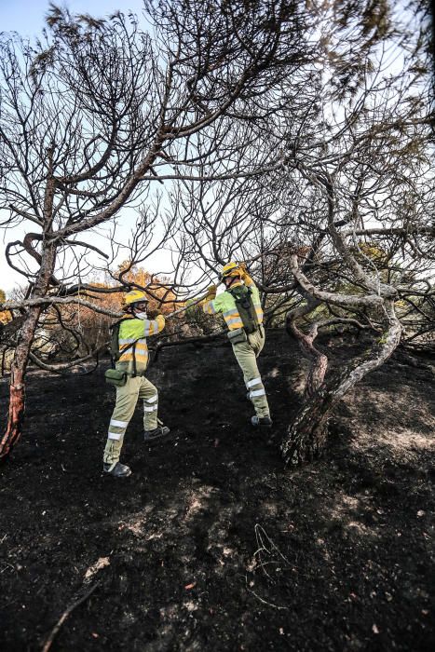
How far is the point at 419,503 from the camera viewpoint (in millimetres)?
2773

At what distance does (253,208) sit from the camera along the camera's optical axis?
5781 millimetres

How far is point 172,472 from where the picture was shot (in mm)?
3482

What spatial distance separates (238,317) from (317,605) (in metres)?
2.92

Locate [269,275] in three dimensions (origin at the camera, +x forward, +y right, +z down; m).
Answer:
(6.44, 1.08, -1.05)

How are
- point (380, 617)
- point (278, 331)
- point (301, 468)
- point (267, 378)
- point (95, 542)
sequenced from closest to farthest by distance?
point (380, 617) → point (95, 542) → point (301, 468) → point (267, 378) → point (278, 331)

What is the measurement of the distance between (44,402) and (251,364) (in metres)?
3.81

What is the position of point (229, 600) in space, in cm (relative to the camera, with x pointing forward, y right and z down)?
(210, 8, 185)

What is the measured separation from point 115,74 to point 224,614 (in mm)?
4896

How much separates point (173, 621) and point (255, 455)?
1.84 metres

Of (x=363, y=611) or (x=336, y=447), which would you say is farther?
(x=336, y=447)

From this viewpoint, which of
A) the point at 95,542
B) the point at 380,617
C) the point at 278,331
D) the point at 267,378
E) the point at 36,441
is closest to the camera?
the point at 380,617

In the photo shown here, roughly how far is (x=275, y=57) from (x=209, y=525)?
4.39m

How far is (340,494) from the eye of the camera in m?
2.96

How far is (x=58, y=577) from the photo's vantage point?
7.55 ft

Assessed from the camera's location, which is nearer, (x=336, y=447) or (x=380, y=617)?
(x=380, y=617)

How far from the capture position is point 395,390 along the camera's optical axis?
4.91 meters

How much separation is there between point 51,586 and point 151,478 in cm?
128

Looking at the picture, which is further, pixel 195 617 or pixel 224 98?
pixel 224 98

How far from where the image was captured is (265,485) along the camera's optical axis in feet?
10.3

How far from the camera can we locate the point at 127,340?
374 centimetres

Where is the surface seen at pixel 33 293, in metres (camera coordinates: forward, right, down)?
(4.09, -2.41, -0.42)

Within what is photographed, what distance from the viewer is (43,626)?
6.39ft
